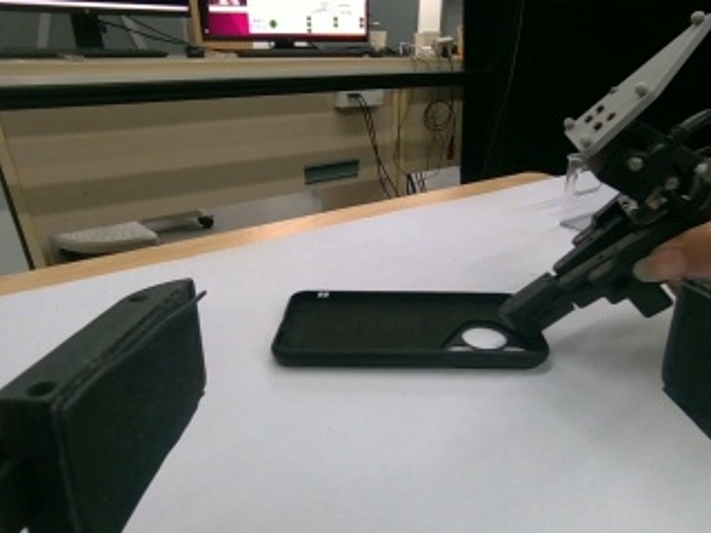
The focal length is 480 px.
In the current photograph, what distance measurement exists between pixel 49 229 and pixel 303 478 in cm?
136.8

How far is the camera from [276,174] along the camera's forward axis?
159.3 centimetres

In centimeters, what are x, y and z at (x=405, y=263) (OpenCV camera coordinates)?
(4.4, -0.3, 42.2)

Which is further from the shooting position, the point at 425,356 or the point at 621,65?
the point at 621,65

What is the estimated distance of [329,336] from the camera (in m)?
0.313

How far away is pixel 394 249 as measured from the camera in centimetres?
44.7

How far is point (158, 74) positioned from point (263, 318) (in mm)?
1160

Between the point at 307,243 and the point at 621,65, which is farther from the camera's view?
the point at 621,65

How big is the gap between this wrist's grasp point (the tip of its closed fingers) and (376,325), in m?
0.213

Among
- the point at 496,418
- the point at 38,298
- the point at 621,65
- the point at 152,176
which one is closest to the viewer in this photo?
the point at 496,418

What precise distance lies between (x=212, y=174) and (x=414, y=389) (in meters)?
1.348

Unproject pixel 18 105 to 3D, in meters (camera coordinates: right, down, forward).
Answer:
(-0.615, -0.295, 0.911)

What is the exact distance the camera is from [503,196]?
598 mm

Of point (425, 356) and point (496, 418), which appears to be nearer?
point (496, 418)

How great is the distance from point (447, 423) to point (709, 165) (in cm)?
18.1

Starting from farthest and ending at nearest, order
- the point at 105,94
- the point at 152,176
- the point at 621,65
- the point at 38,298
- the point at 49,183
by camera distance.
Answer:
1. the point at 152,176
2. the point at 49,183
3. the point at 621,65
4. the point at 105,94
5. the point at 38,298

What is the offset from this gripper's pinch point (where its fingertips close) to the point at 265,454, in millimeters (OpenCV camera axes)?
(-58, 81, 115)

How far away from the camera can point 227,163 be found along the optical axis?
149.4cm

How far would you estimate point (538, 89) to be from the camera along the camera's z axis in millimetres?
1365

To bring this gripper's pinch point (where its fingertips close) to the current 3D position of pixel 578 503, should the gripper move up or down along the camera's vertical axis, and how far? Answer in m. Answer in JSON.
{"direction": "down", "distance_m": 0.092}

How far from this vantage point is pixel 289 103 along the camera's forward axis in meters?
1.518

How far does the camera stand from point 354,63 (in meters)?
1.585

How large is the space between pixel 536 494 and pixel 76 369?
0.198 meters

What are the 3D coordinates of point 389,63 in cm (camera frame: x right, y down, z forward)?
(11.9, -69.4, 164.0)

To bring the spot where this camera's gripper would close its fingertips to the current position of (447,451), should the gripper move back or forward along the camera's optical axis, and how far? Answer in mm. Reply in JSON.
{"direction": "forward", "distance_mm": 113}

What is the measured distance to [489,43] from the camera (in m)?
1.444

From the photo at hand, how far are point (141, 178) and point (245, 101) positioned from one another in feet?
1.227
